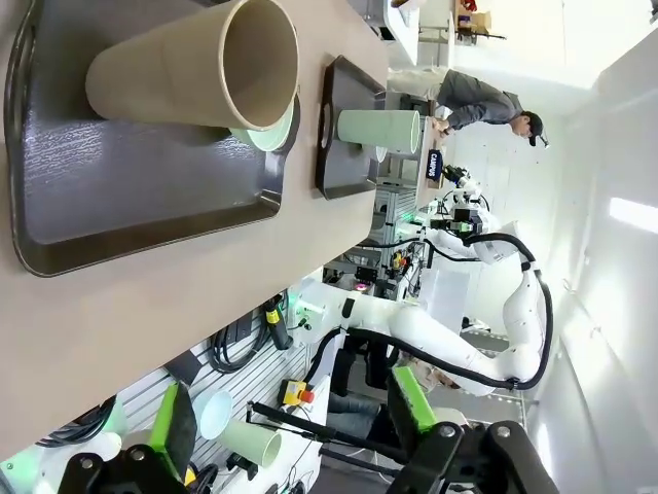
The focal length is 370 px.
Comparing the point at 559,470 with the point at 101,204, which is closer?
the point at 101,204

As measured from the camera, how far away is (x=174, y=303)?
409 millimetres

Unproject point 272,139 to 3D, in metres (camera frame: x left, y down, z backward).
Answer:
(0.058, -0.138, -0.430)

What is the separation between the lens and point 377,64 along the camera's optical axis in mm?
936

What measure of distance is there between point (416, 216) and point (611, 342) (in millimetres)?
1964

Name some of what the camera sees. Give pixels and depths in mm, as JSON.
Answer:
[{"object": "tan cup", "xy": [196, 67], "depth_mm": 176}]

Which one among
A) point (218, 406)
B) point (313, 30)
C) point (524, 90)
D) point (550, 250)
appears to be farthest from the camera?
point (550, 250)

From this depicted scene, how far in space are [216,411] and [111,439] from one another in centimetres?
27.0

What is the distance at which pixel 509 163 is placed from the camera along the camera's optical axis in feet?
15.680

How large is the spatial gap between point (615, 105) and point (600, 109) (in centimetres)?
44.5

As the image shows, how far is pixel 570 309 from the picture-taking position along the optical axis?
3.443m

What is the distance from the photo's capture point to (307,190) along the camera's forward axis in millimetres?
689

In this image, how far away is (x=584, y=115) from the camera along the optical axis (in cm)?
373.5

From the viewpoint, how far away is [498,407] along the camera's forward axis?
3.744 meters

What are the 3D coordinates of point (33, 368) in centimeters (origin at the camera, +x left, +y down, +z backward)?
(24.5, 9.7, -24.0)

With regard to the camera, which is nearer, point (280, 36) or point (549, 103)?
point (280, 36)

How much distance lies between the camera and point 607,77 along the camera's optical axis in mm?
2953

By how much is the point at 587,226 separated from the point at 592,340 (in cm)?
136.3
